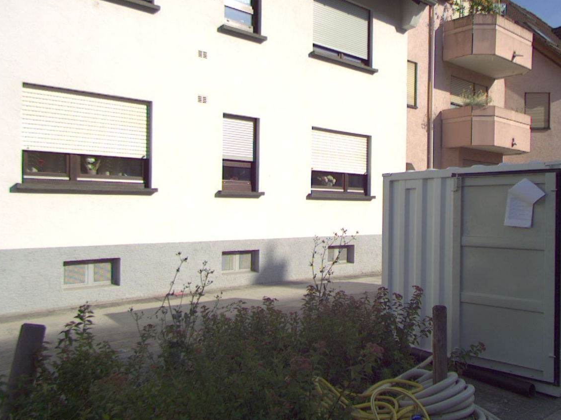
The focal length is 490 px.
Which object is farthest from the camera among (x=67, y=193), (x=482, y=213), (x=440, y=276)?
(x=67, y=193)

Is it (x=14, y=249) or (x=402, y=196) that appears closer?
(x=402, y=196)

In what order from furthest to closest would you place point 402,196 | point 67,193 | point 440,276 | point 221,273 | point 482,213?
1. point 221,273
2. point 67,193
3. point 402,196
4. point 440,276
5. point 482,213

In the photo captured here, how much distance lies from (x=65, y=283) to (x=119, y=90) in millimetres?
2805

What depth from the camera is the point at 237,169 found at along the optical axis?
1067 cm

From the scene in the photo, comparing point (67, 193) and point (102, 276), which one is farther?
point (102, 276)

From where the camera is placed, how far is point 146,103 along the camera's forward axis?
7.78 metres

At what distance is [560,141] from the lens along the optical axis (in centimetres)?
1833

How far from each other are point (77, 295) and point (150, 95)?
306 cm

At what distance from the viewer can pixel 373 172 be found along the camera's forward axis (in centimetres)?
1099

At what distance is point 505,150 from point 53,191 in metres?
15.6

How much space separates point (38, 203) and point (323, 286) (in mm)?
4726

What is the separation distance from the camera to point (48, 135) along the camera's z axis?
6957 millimetres

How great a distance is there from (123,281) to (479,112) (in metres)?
12.1

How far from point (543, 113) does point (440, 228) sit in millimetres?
16378

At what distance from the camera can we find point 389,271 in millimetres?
5402

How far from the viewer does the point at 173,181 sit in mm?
7992

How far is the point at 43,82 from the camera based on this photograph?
22.3 feet

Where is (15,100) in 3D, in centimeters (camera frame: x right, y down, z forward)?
(-345, -138, 661)

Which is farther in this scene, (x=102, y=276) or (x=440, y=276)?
(x=102, y=276)

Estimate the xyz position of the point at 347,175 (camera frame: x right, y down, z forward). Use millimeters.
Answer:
(1767, -865, 12906)

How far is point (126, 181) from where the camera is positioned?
7.64 metres

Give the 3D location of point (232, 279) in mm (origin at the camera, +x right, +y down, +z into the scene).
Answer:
(-833, 1172, 8691)
